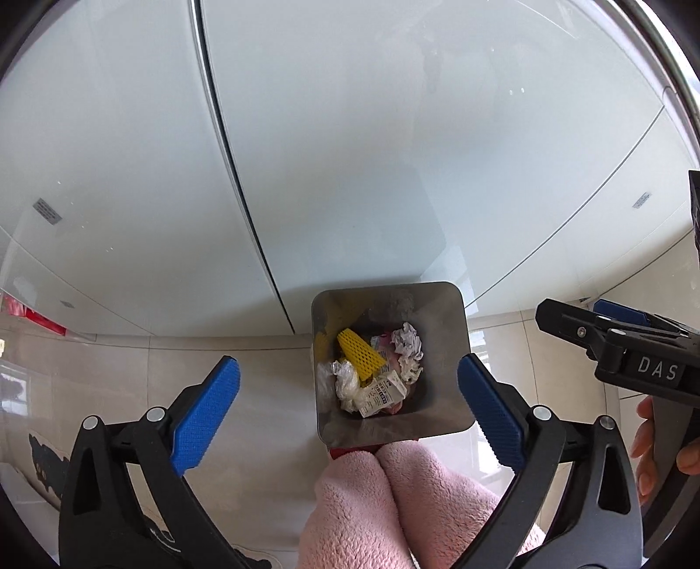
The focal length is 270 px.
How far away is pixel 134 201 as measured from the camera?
16.2 centimetres

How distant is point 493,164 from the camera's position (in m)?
0.177

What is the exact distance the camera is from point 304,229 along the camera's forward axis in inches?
9.40

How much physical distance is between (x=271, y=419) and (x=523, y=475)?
0.647 m

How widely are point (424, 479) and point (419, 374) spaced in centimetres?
19.4

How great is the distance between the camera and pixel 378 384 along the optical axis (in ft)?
1.352

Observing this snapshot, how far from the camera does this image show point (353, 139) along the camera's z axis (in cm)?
15.4

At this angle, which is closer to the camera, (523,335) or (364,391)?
(364,391)

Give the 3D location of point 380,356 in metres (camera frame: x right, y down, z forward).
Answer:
(0.051, 0.126, 0.447)

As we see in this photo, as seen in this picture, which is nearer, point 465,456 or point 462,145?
point 462,145

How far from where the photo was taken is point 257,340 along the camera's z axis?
64.8 centimetres

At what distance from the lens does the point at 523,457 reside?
0.166ft

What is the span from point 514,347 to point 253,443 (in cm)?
78.3

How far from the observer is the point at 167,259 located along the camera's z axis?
249 mm

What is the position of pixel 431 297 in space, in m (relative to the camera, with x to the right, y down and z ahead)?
(0.115, 0.023, 0.371)

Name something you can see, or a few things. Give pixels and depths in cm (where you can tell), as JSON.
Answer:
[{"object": "small printed carton", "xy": [383, 394], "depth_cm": 40.6}, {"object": "square metal trash bin", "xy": [451, 385], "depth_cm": 34.1}, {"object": "cat-print mat", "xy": [44, 468]}, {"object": "yellow foam net", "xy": [359, 350]}]

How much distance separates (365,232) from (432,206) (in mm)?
68

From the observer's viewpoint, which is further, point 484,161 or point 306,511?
point 306,511
